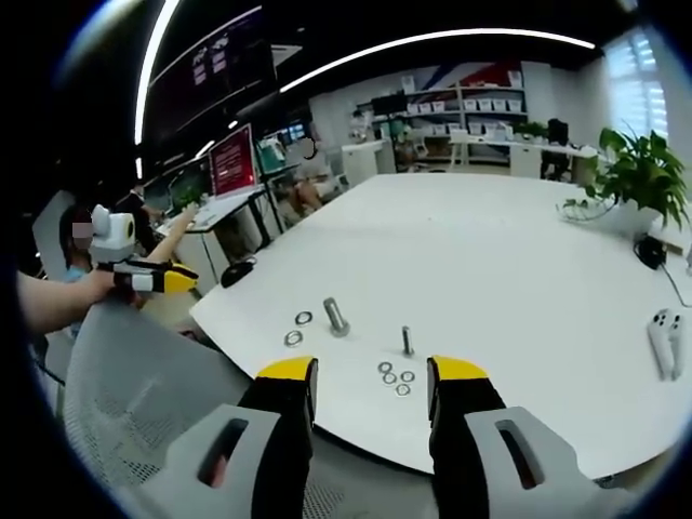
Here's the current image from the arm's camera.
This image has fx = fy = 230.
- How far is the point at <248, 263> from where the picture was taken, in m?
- 0.619 m.
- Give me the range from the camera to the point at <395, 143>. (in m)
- 3.728 m.
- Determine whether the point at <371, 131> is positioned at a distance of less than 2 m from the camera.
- No.
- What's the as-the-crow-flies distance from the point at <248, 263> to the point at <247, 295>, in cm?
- 14.7 cm.
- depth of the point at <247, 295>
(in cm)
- 50.7 cm.
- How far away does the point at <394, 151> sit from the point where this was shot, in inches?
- 148.3 in.
